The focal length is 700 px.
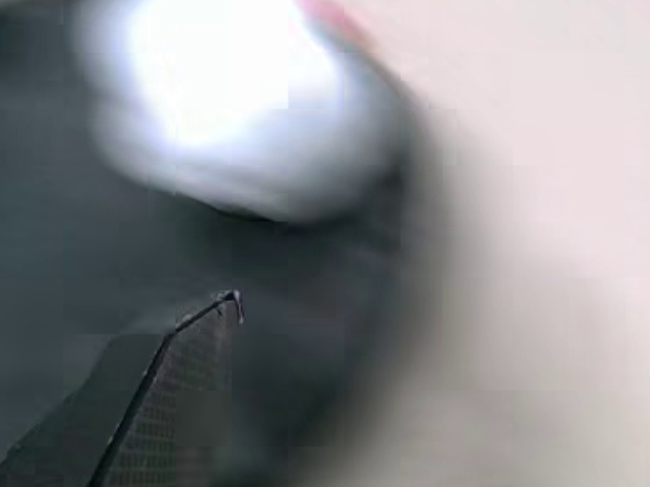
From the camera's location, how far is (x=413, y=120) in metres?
0.21

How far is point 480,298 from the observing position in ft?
0.60

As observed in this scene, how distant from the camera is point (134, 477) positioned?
69 millimetres

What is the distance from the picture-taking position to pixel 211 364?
9.4cm

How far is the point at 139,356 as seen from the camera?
0.255ft
